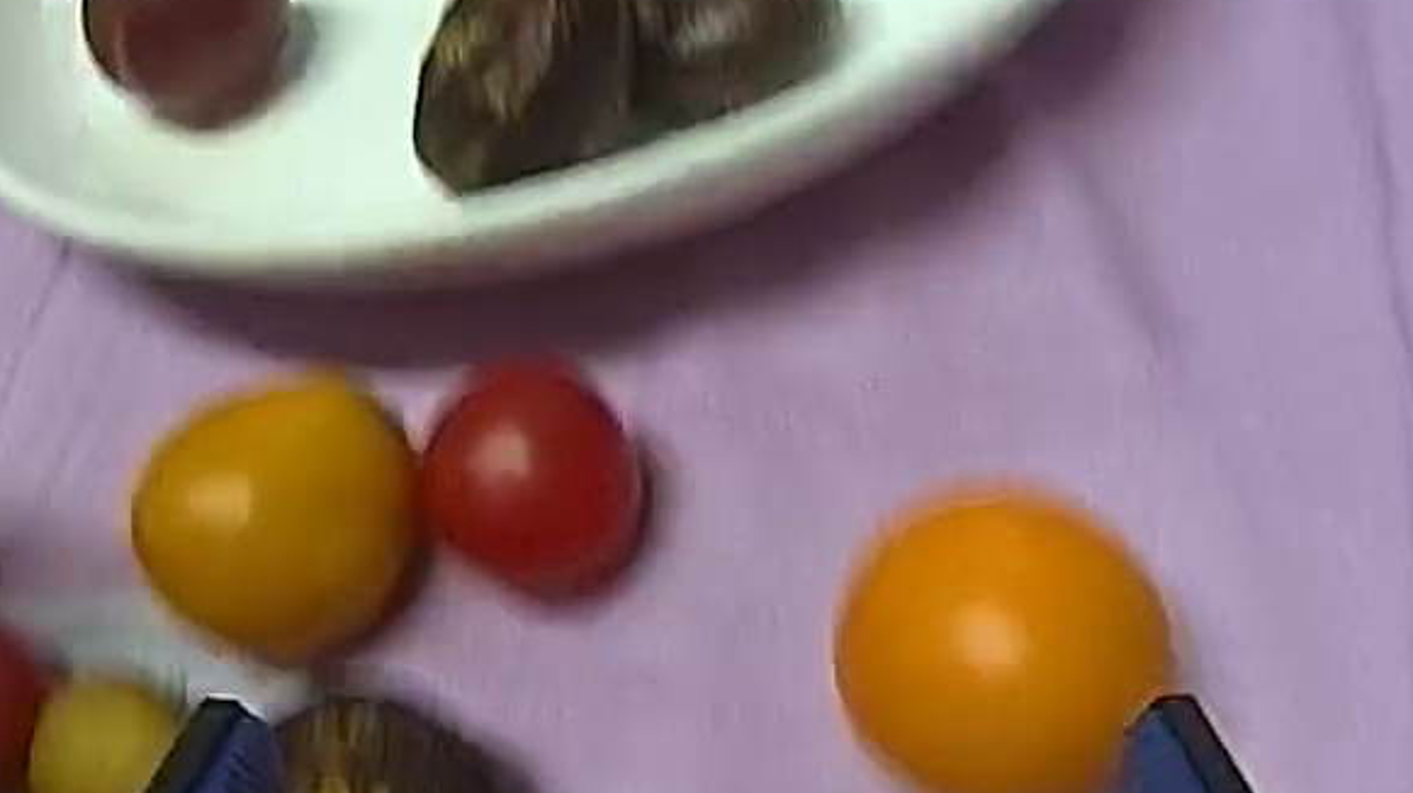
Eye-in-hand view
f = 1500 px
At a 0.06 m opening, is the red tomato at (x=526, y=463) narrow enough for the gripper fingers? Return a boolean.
true
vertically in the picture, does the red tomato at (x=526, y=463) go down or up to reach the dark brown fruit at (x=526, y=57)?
up
